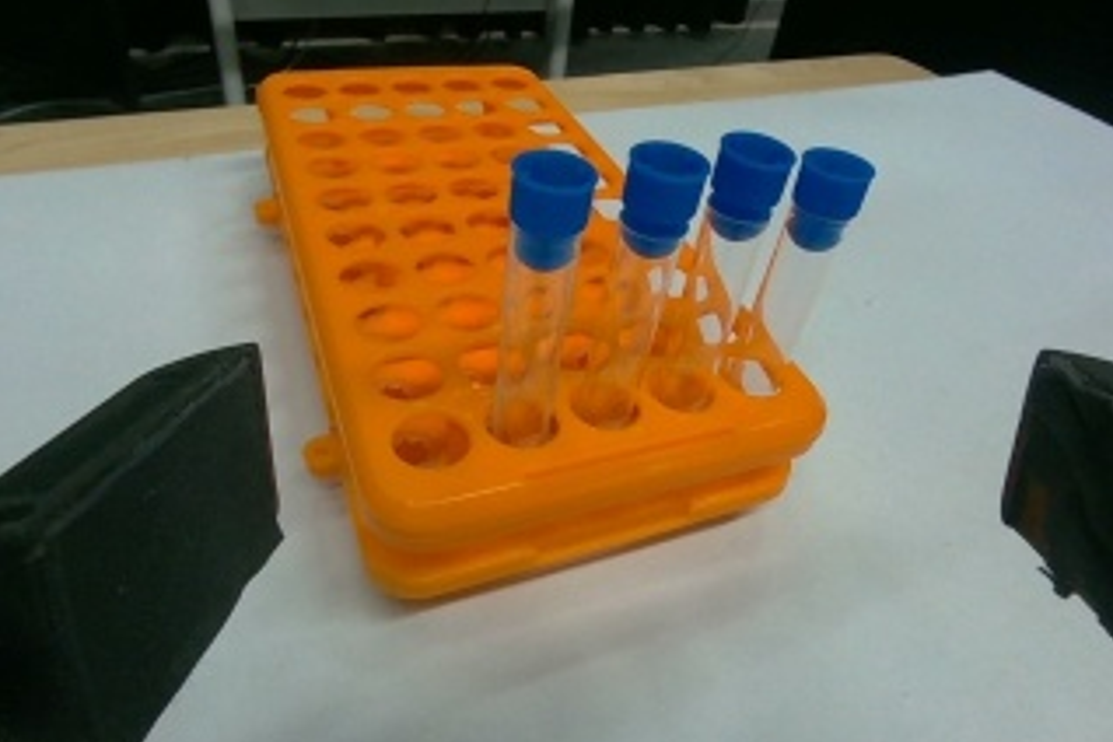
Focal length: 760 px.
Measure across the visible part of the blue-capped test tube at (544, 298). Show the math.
Actual size ≈ 1.4 cm
Edge pixels: (504, 296), (571, 301)
Apparent size = √((571 − 504)² + (301 − 296)²) = 67 px
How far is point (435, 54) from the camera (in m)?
2.077
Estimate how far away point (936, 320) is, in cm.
32.9
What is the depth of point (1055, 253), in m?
0.389
